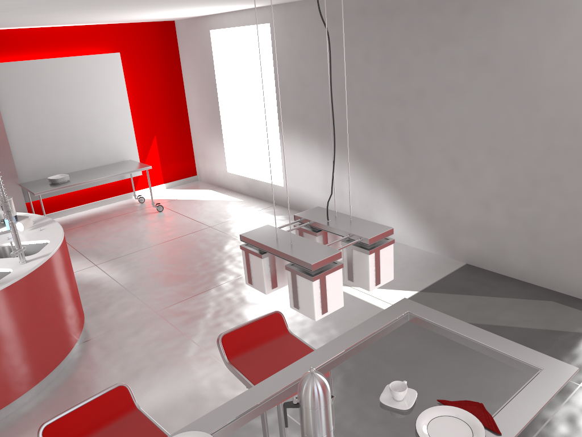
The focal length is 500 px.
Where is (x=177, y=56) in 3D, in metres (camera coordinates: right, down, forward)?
(-1.81, -2.60, 8.06)

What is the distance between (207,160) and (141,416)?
21.2ft

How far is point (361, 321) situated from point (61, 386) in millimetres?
2317

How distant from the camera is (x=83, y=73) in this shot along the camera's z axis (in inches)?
273

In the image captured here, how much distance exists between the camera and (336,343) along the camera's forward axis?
7.01ft

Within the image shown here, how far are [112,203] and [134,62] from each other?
2.18 m

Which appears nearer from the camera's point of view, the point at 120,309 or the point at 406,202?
the point at 120,309

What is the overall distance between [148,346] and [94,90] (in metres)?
4.44

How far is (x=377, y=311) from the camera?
14.0 feet

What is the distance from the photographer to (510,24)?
4015 millimetres

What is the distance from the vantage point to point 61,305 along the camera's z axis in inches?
149

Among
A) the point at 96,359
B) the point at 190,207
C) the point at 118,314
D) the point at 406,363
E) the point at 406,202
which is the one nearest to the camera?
the point at 406,363

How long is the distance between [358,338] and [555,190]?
279 cm

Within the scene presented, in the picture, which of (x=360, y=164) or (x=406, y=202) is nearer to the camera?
(x=406, y=202)

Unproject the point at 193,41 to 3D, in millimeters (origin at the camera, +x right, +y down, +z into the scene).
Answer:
(-1479, -2687, 7650)

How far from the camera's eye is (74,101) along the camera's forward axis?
6.92 meters

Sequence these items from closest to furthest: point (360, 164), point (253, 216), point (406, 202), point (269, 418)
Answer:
point (269, 418) → point (406, 202) → point (360, 164) → point (253, 216)

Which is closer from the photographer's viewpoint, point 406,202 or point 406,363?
point 406,363

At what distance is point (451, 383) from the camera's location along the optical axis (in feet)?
6.06

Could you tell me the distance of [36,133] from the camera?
6.70 meters

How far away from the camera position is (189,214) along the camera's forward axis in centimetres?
708

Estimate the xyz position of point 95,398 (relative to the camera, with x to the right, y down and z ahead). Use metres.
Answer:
(-0.84, 0.77, 2.16)

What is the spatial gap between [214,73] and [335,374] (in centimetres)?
630
